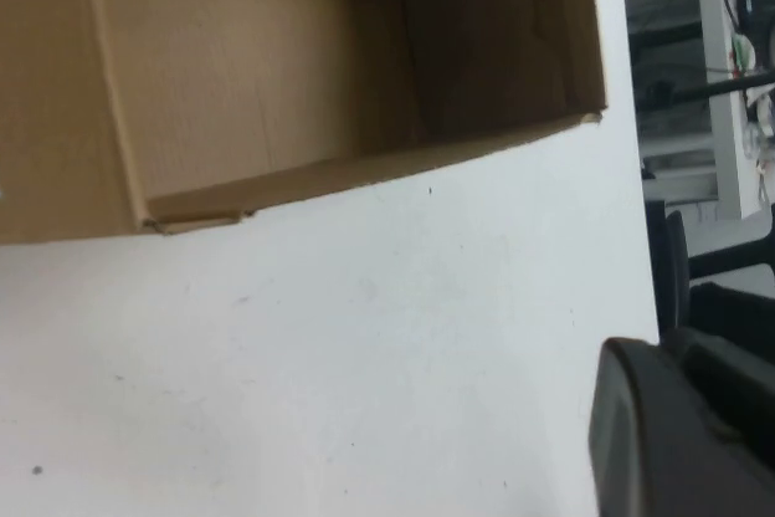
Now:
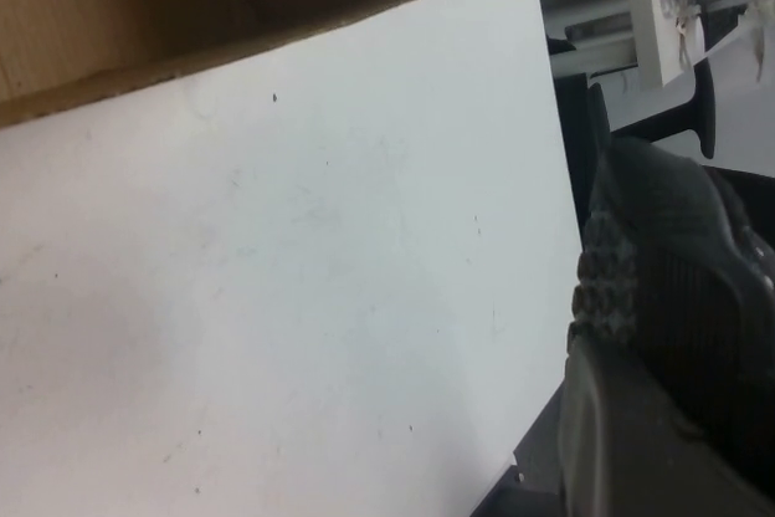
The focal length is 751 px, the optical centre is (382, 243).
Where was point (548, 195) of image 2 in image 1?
[633, 304]
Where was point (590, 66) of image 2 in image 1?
[669, 195]
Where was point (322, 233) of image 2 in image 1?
[453, 304]
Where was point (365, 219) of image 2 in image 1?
[485, 299]
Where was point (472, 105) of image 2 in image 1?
[575, 215]
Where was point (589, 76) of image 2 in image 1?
[666, 204]
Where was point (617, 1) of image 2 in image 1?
[700, 139]
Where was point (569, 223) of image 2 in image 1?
[650, 332]
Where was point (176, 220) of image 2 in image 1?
[357, 277]
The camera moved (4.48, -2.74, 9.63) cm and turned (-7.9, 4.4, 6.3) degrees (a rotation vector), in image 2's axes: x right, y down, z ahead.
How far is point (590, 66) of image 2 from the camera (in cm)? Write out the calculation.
In image 1: (669, 195)
Lens distortion: small
With the camera's turn undone = (669, 195) rotated by (7.9, -4.4, -6.3) degrees = (597, 64)
Disparity in x = 597 - 590 = 7 px, too small to triangulate
Depth by eye ≈ 136.3 cm
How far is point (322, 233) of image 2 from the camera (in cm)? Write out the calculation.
In image 1: (453, 304)
Lens distortion: small
With the camera's turn undone = (453, 304) rotated by (7.9, -4.4, -6.3) degrees = (396, 195)
Disparity in x = 396 - 322 = 74 px
Pixels from centre = 396 - 382 = 14 px
Depth = (focal length · move right - pixels from centre · move ahead) / disparity = (751 · 4.48 - 14 · 9.63) / 74 = (3364.48 - 134.82) / 74 = 3229.66 / 74 = 43.6 cm
